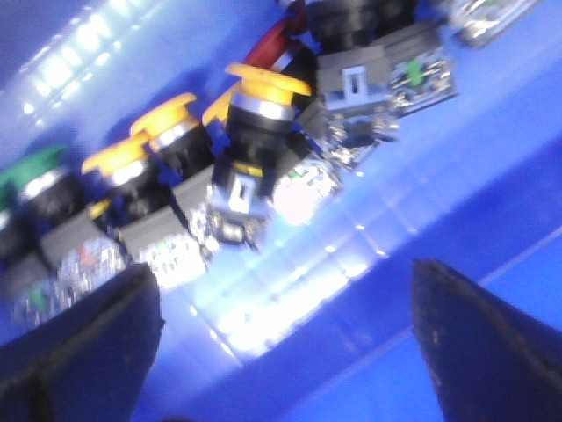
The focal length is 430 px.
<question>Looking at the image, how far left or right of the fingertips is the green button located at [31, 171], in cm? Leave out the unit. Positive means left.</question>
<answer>12.3</answer>
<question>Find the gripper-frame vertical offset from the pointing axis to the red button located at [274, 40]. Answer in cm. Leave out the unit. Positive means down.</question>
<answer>-6.7</answer>
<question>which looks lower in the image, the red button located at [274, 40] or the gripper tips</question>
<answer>the gripper tips</answer>
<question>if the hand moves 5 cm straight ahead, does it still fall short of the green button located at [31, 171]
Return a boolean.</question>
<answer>true</answer>
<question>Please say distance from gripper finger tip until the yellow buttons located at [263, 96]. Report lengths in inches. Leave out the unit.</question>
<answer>3.8</answer>
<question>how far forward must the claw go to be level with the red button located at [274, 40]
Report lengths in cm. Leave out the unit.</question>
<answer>11.5</answer>
